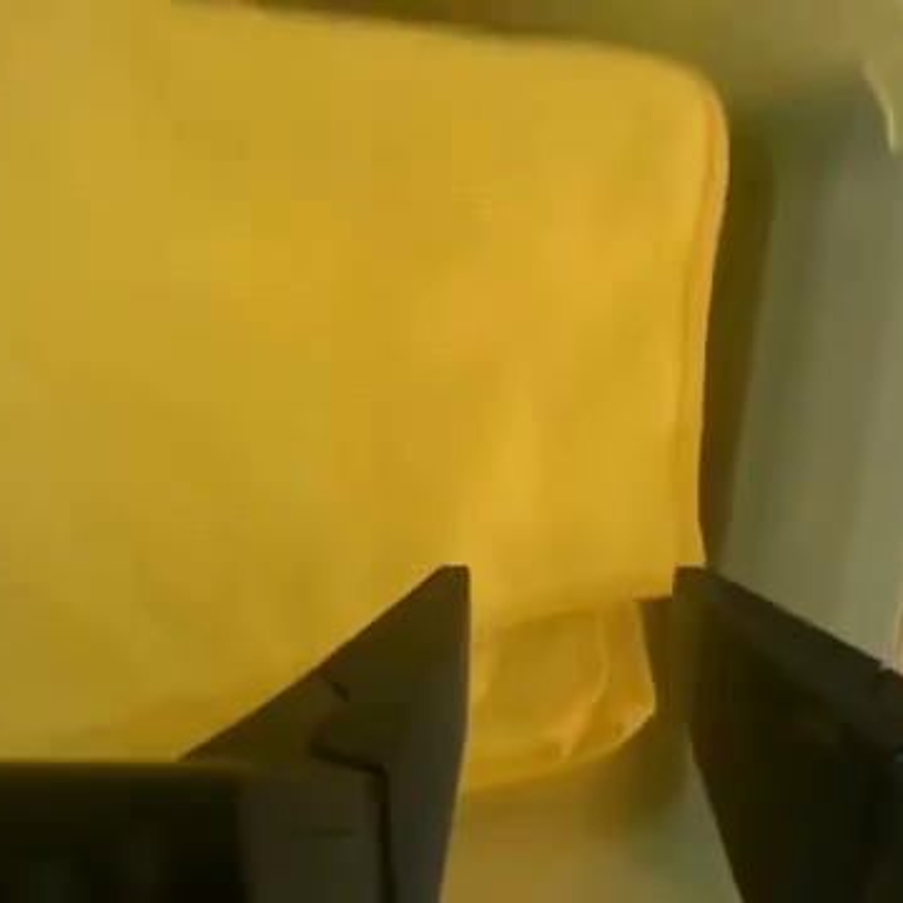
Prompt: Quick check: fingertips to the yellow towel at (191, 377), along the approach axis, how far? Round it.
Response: 4 cm ahead.

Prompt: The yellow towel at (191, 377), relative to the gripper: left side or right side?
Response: Left, I think.

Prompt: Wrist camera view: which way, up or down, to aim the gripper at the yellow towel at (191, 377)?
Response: It's up.

